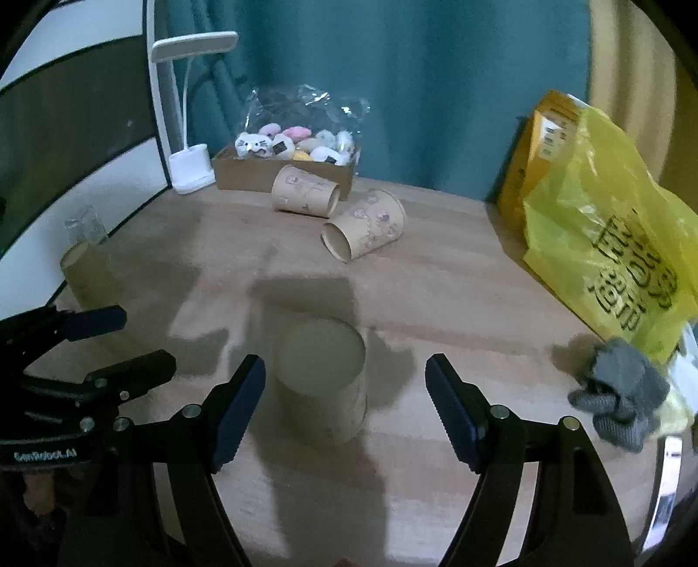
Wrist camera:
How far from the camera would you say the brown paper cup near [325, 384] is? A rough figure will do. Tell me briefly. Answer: About 0.13 metres.
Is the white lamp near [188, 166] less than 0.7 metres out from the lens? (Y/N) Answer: Y
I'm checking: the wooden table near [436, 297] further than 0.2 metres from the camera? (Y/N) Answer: Y
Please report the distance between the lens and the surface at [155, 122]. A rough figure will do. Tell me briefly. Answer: 0.36 metres.
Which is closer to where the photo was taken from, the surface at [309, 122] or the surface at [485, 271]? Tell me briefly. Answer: The surface at [485, 271], by the look of it.
